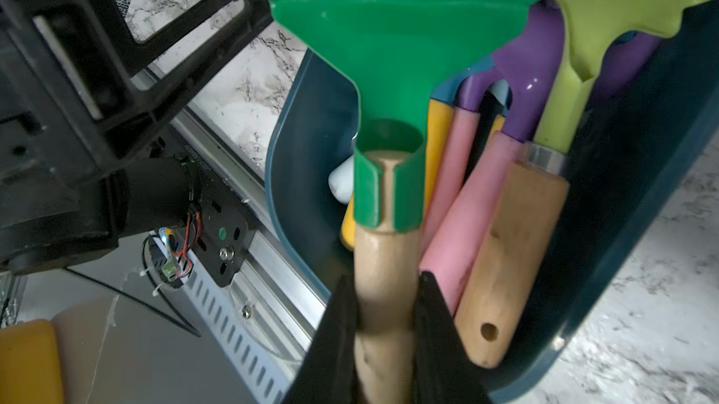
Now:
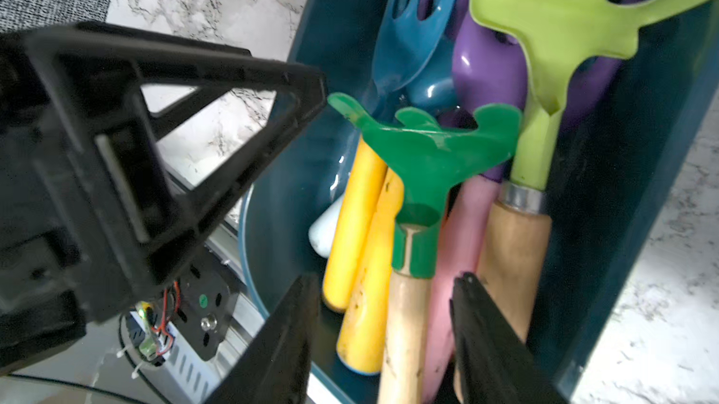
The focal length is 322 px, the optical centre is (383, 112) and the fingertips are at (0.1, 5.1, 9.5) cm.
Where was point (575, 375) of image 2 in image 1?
[565, 337]
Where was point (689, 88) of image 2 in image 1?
out of view
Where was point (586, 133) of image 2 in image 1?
[614, 108]
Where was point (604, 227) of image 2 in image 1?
[616, 202]
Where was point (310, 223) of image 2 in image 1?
[330, 170]
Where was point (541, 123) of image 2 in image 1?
[572, 88]
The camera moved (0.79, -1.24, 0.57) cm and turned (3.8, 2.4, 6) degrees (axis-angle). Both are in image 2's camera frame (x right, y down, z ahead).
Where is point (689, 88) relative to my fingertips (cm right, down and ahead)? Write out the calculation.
Same point in image 1: out of view, so can't triangulate
Depth by eye ≈ 10.1 cm
Right of the camera = (x − centre x) × depth / focal length = (689 − 383) × 10.1 / 322 = 9.6 cm
Down from the camera = (y − centre y) × depth / focal length = (88 − 112) × 10.1 / 322 = -0.8 cm
Offset = (right, down, depth) − fingertips = (9.6, -0.8, 10.1) − (0.1, 5.1, 9.5) = (9.5, -5.9, 0.6) cm
Would the fingertips close on that exact spot? no
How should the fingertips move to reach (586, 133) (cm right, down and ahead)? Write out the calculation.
Same point in image 1: (614, 108)
Lens distortion: small, but non-square pixels can throw off triangulation
Depth by eye ≈ 16.1 cm
Right of the camera = (x − centre x) × depth / focal length = (586 − 383) × 16.1 / 322 = 10.2 cm
Down from the camera = (y − centre y) × depth / focal length = (133 − 112) × 16.1 / 322 = 1.1 cm
Offset = (right, down, depth) − fingertips = (10.2, 1.1, 16.1) − (0.1, 5.1, 9.5) = (10.1, -4.0, 6.6) cm
Would the fingertips close on that exact spot? no
